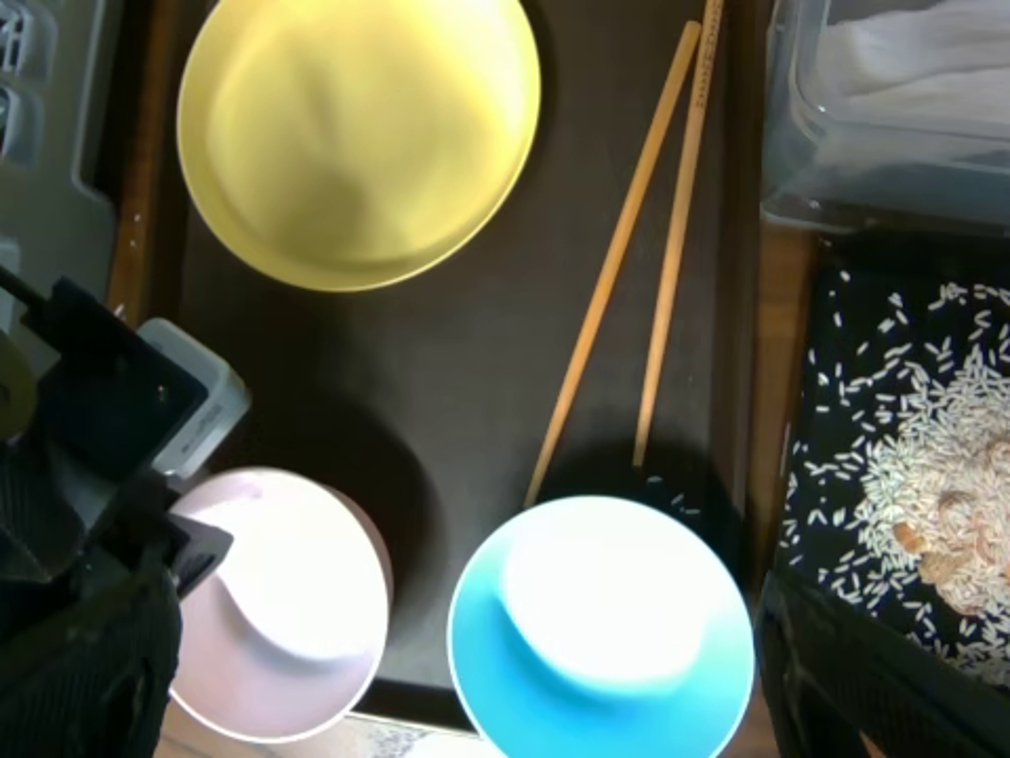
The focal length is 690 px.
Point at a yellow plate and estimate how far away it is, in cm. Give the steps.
Location: (360, 102)
Opposite edges: (179, 145), (529, 145)
Size in the image = 529 - 179 = 350 px
Real size ~ 17.9 cm
Depth = focal length * real size / size in the image = 690 * 17.9 / 350 = 35.3 cm
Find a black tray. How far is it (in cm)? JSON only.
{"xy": [402, 375], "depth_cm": 33.9}
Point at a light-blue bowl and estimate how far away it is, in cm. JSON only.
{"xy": [541, 714], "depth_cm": 29.6}
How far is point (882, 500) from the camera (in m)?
0.294
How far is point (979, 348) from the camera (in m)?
0.290
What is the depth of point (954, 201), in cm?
27.6
